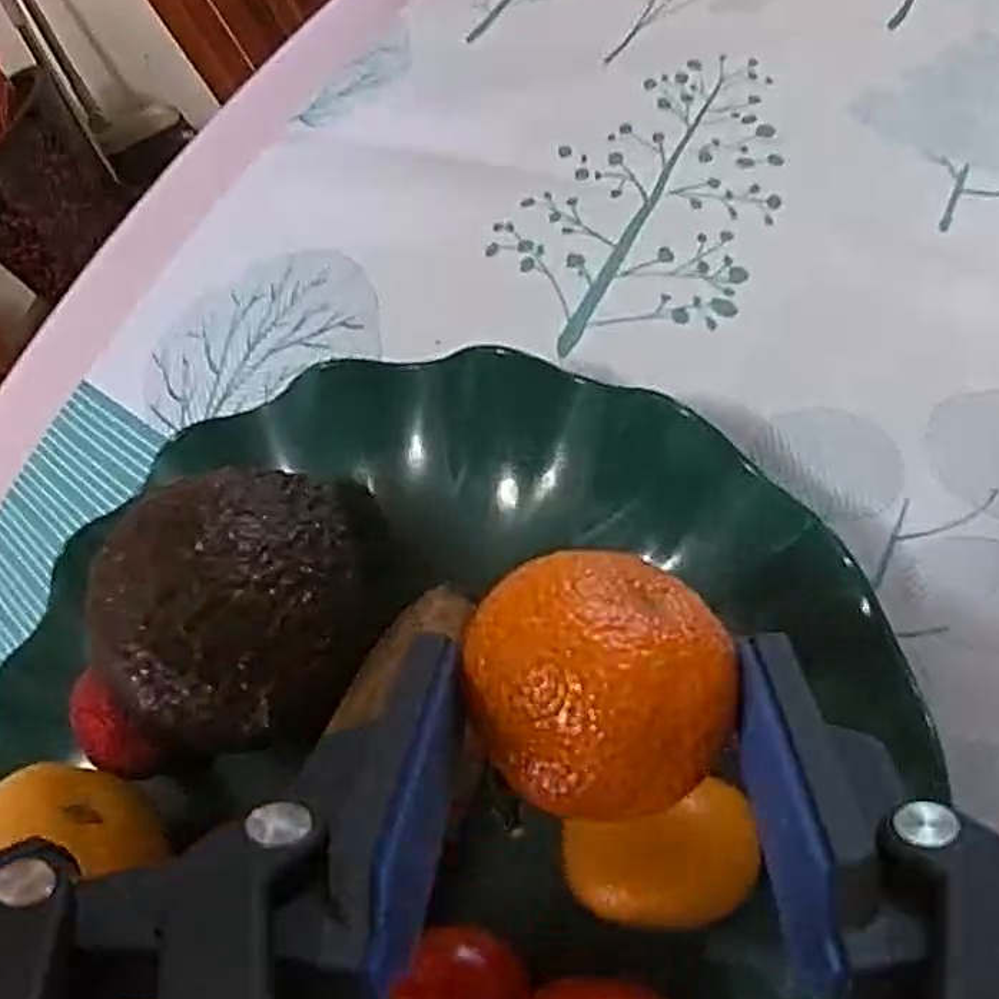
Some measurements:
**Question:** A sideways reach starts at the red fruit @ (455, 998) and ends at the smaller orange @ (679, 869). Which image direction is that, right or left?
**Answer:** right

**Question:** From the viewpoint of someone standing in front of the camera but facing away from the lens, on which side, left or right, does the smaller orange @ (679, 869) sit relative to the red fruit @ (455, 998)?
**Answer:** right

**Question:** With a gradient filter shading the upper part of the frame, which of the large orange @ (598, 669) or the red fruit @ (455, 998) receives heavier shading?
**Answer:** the large orange

